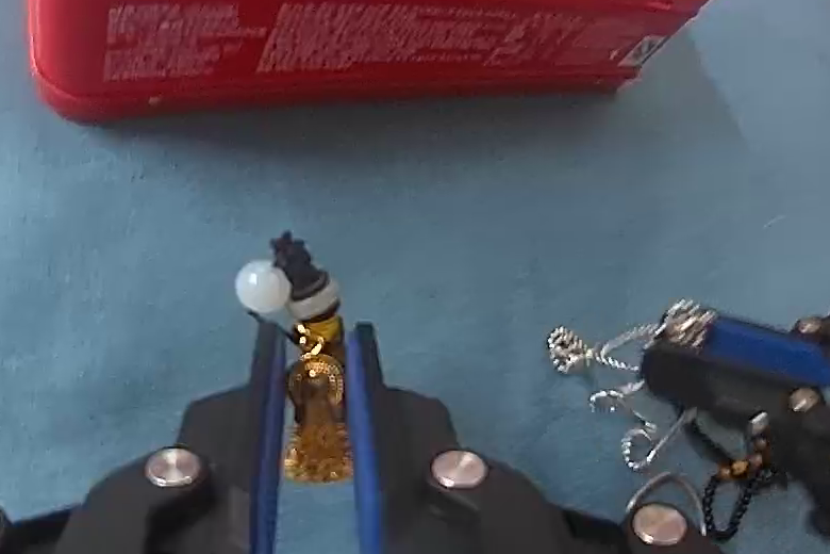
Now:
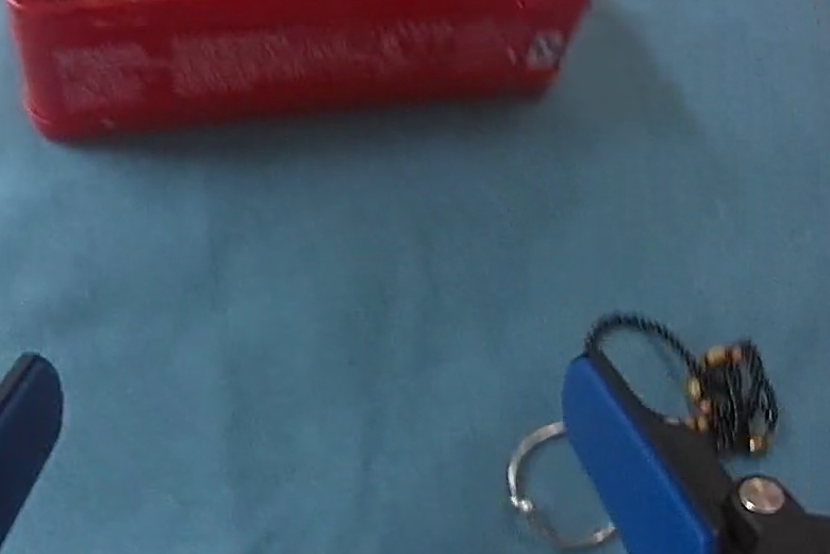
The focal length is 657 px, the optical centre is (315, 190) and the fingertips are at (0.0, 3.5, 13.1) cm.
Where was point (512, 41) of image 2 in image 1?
[623, 40]
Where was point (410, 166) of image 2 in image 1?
[511, 185]
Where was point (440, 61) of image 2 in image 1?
[550, 55]
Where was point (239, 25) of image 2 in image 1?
out of view
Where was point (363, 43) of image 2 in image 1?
[492, 29]
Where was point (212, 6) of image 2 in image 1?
out of view
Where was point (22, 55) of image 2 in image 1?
out of view
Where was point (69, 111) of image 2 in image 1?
[104, 83]
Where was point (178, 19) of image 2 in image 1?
out of view
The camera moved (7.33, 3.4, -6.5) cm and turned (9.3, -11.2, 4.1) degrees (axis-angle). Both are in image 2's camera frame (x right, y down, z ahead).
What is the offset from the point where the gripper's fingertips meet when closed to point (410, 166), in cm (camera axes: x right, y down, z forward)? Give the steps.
In image 1: (511, 185)
Lens distortion: small
Corrected for the turn = (511, 185) rotated by (-9.3, 11.2, -4.1) degrees = (668, 276)
Disparity in x = 668 - 410 = 258 px
Pixels from centre = 668 - 315 = 353 px
Depth = (focal length · move right - pixels from centre · move ahead) / disparity = (657 · 7.33 - 353 · (-6.5)) / 258 = (4815.81 - (-2294.5)) / 258 = 7110.31 / 258 = 27.6 cm
Right of the camera = (x - centre x) · depth / focal length = (410 - 315) · 27.6 / 657 = 4.0 cm
Down from the camera = (y - centre y) · depth / focal length = (166 - 190) · 27.6 / 657 = -1.0 cm
Offset = (right, down, depth) - fingertips = (4.0, -1.0, 27.6) - (0.0, 3.5, 13.1) = (4.0, -4.5, 14.5) cm
If I closed now, would that point be between the fingertips? no
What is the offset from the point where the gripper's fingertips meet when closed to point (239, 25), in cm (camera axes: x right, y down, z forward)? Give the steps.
In image 1: out of view, so can't triangulate
Depth ≈ 23.4 cm
Right of the camera ≈ -2.8 cm
Down from the camera ≈ -6.0 cm
Offset = (right, down, depth) - fingertips = (-2.8, -6.0, 23.4) - (0.0, 3.5, 13.1) = (-2.8, -9.5, 10.3) cm
If I closed now, would that point be between the fingertips? no
